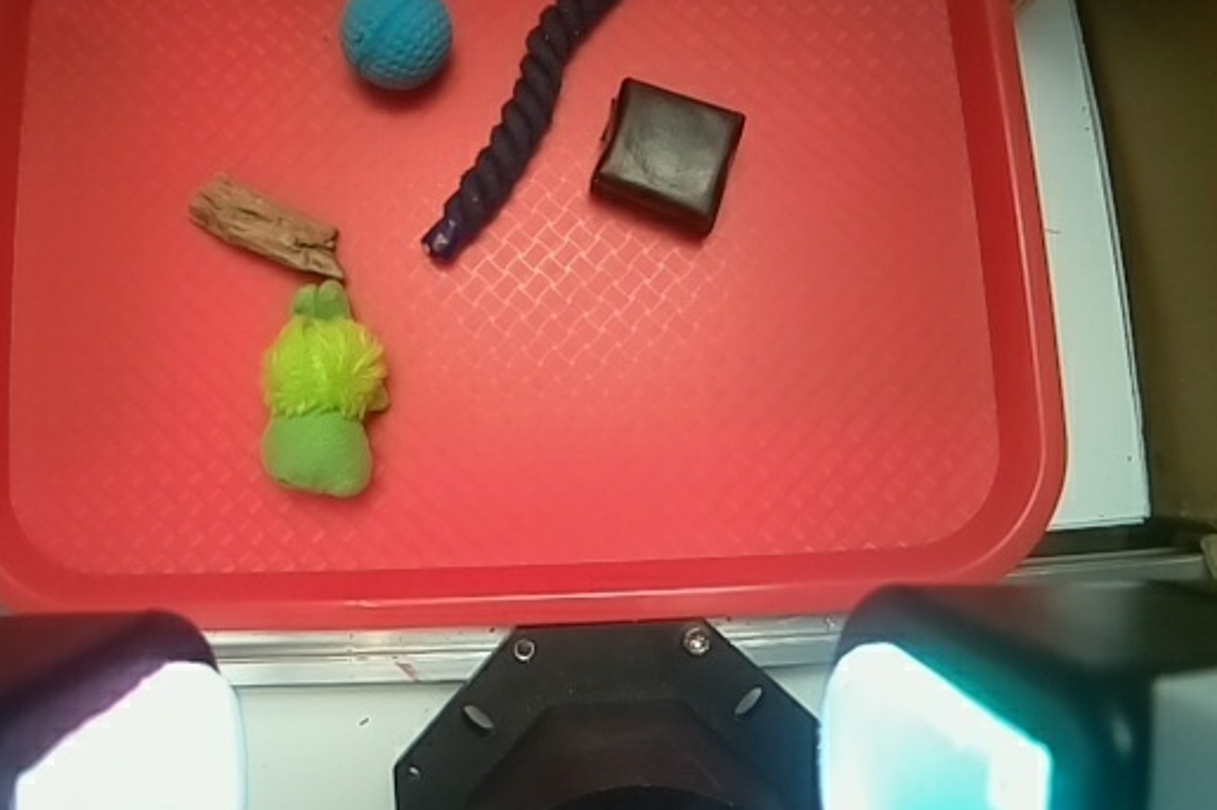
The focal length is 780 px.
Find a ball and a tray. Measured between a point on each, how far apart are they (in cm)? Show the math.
Ball: at (398, 31), depth ≈ 26.8 cm
Tray: at (925, 508), depth ≈ 27.8 cm
Offset in the image plane ≈ 25.3 cm
Depth offset = 27.8 - 26.8 = 1.0 cm
Total distance = sqrt(offset in the image plane^2 + depth offset^2) = sqrt(25.3^2 + 1.0^2) = 25.3 cm
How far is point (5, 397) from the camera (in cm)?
29.7
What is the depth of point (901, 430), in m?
0.281
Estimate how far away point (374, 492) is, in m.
0.287
